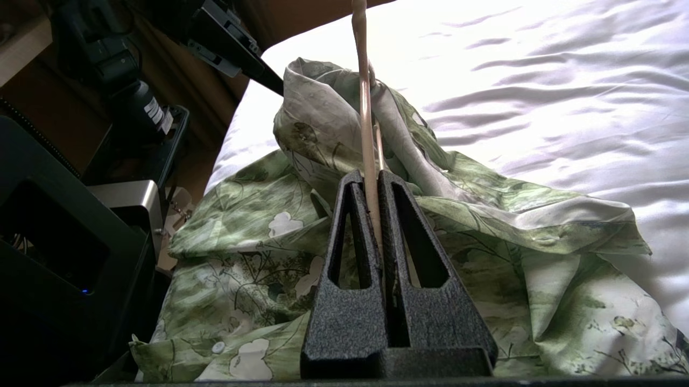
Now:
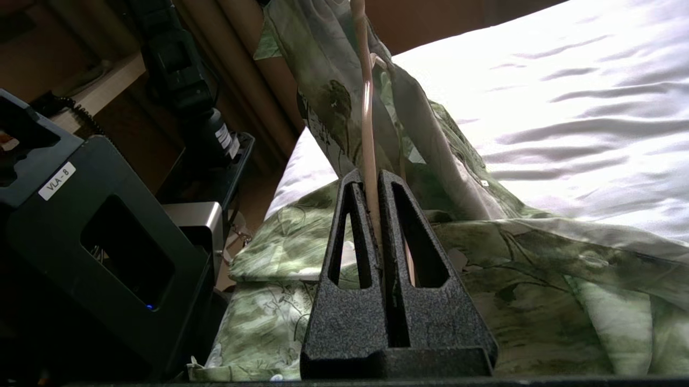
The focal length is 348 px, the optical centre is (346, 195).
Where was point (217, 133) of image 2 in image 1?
[147, 108]
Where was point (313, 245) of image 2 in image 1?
[251, 218]
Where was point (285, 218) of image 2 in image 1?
[223, 193]
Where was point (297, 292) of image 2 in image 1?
[236, 264]
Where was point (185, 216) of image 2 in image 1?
[118, 197]
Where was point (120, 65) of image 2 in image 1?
[25, 30]
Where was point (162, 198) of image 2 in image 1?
[90, 179]
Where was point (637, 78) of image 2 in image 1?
[544, 48]
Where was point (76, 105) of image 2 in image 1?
out of view
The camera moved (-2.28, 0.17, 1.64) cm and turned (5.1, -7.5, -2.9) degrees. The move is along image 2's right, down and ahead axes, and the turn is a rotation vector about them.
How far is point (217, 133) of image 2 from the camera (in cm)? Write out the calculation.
Match in image 1: (147, 108)
Lens distortion: small
Without the rotation = (147, 108) rotated by (-5.1, 7.5, 2.9) degrees = (210, 137)
Parallax in x = 210 - 217 = -7 px, too small to triangulate
Estimated depth ~ 64.5 cm
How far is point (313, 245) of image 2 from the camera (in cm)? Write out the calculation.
Match in image 1: (251, 218)
Lens distortion: small
Without the rotation = (251, 218) rotated by (-5.1, 7.5, 2.9) degrees = (296, 245)
Parallax in x = 296 - 313 = -17 px
Pixels from centre = 296 - 346 = -50 px
Depth = (focal length * move right - pixels from centre * move ahead) / parallax = (348 * (-2.28) - (-50) * 1.64) / (-17) = (-793.44 - (-82)) / (-17) = -711.44 / (-17) = 41.8 cm
